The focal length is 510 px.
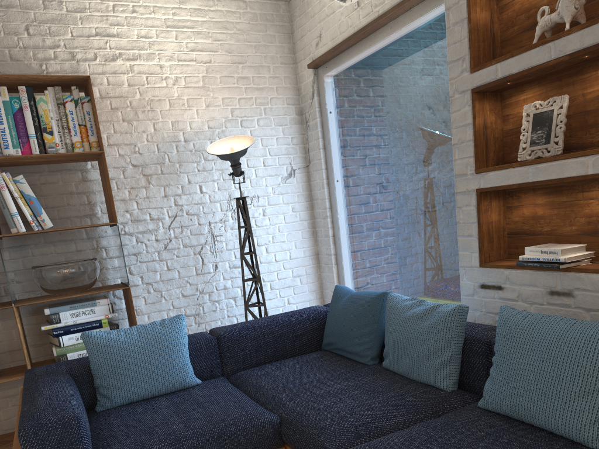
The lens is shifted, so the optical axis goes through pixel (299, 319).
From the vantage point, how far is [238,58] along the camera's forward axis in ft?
12.3

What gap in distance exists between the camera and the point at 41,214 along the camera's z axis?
301 cm

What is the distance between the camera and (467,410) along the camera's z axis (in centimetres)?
201

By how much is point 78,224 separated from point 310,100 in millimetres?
1935

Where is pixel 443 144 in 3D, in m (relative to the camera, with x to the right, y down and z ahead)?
(0.81, -0.99, 2.89)

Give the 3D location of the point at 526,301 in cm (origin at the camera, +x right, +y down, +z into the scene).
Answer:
(101, -8, 226)

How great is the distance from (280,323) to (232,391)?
628 mm

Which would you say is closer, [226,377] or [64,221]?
[226,377]

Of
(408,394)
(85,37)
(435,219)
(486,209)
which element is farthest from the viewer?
(85,37)

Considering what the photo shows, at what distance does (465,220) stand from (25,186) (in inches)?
96.9

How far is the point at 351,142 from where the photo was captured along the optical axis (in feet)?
12.1

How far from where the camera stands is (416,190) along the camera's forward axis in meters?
3.17

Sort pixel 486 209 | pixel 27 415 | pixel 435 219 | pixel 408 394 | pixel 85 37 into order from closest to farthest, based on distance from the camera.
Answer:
pixel 27 415 < pixel 408 394 < pixel 486 209 < pixel 435 219 < pixel 85 37

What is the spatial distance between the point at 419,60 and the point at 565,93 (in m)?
1.08

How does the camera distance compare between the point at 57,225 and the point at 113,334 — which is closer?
the point at 113,334

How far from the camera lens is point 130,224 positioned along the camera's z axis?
11.7 ft

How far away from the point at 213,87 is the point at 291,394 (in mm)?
2477

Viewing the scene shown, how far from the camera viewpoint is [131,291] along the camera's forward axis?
11.9ft

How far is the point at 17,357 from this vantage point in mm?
3363

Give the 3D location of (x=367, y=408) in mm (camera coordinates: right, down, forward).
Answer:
(282, 373, 2125)

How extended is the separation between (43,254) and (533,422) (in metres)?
3.06

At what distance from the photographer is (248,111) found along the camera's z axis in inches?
151

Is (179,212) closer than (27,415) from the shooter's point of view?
No
